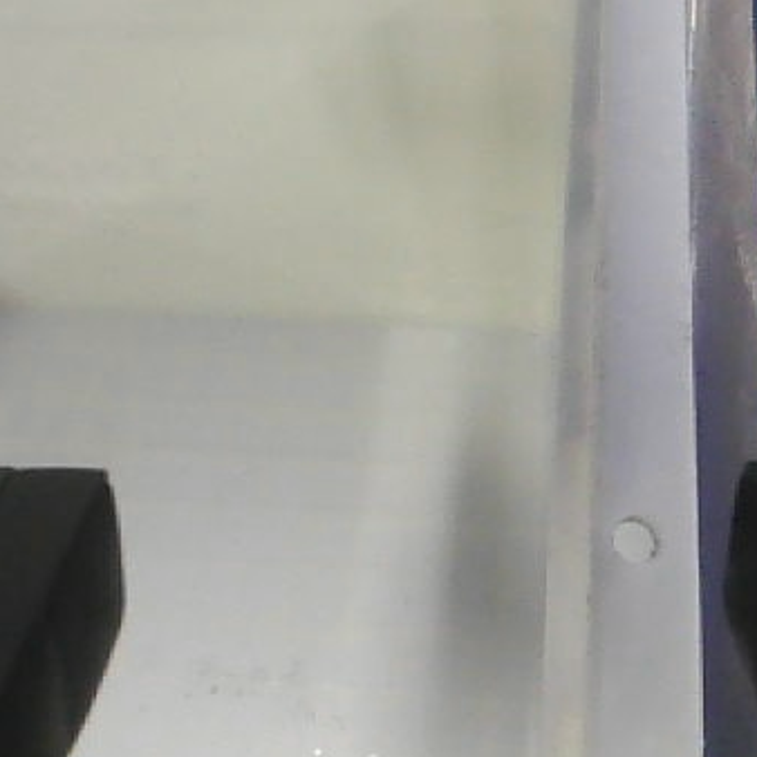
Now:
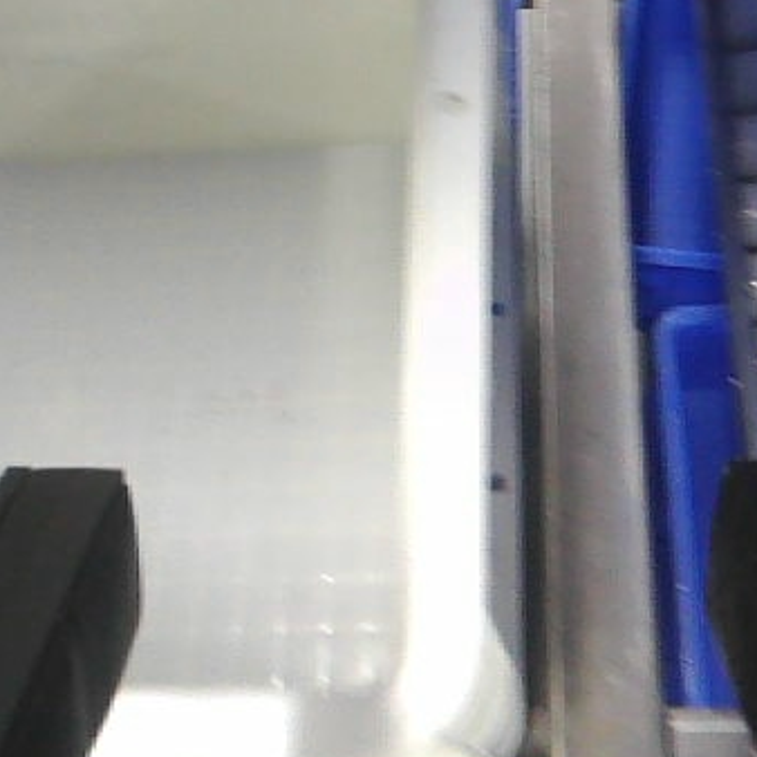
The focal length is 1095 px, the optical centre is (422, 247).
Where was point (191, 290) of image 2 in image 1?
[198, 508]
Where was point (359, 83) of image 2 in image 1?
[438, 266]
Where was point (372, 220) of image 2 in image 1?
[439, 438]
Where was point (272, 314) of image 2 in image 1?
[299, 557]
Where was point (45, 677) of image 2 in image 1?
on the gripper
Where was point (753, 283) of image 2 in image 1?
out of view
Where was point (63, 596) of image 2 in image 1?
on the gripper
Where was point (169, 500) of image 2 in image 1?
out of view
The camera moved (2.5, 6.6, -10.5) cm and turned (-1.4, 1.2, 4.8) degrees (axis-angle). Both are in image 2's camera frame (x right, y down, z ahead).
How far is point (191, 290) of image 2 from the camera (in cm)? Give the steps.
Same point in image 1: (198, 508)
Lens distortion: small
Without the rotation = (198, 508) rotated by (1.4, -1.2, -4.8) degrees = (197, 500)
Parallax in y = 500 − 290 = 210 px
Pixels from centre = 500 − 247 = 253 px
Depth = (focal length × move down − pixels from centre × move ahead) / parallax = (1095 × 6.6 − 253 × (-10.5)) / 210 = (7227 − (-2656.5)) / 210 = 9883.5 / 210 = 47.1 cm
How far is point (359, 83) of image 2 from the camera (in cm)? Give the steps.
Same point in image 1: (438, 266)
Lens distortion: small
Without the rotation = (438, 266) rotated by (1.4, -1.2, -4.8) degrees = (416, 239)
Parallax in y = 239 − 83 = 156 px
Pixels from centre = 239 − 247 = -8 px
Depth = (focal length × move down − pixels from centre × move ahead) / parallax = (1095 × 6.6 − (-8) × (-10.5)) / 156 = (7227 − 84) / 156 = 7143 / 156 = 45.8 cm
